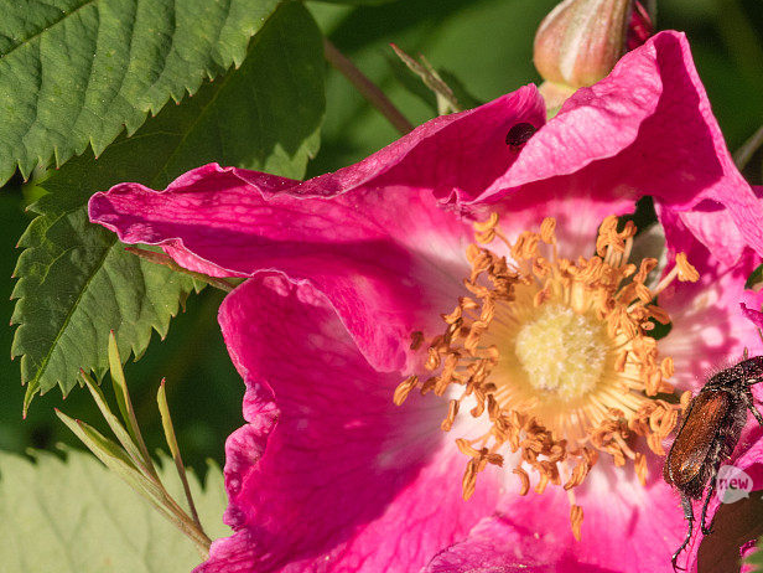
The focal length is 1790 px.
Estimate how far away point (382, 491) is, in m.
0.11
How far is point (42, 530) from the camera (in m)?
0.12
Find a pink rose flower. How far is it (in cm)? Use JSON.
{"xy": [487, 398], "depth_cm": 11.3}
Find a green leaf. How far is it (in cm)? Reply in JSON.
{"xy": [155, 156], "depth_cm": 11.2}
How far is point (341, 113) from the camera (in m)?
0.13
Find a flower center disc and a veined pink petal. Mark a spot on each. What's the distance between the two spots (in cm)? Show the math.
Flower center disc: at (551, 361), depth ≈ 11.5 cm
Veined pink petal: at (325, 509), depth ≈ 10.8 cm
Difference in the image plane ≈ 1.7 cm
Depth difference = 11.5 - 10.8 = 0.7 cm
Straight-line distance = √(difference in the image plane² + depth difference²) = √(1.7² + 0.7²) = 1.8 cm
